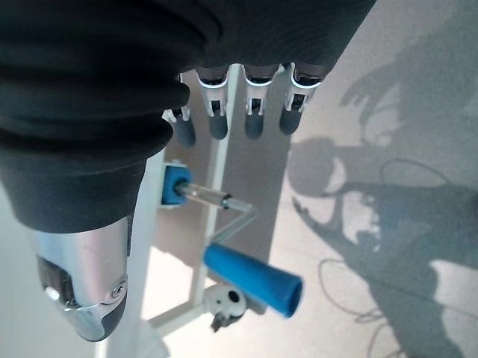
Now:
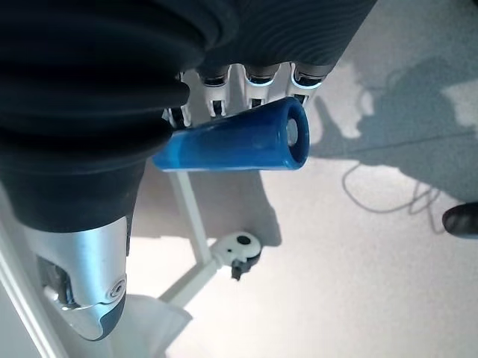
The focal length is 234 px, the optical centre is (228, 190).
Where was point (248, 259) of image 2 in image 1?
[230, 316]
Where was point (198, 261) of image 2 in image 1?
[190, 299]
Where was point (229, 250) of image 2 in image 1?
[218, 302]
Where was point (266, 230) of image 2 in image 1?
[255, 300]
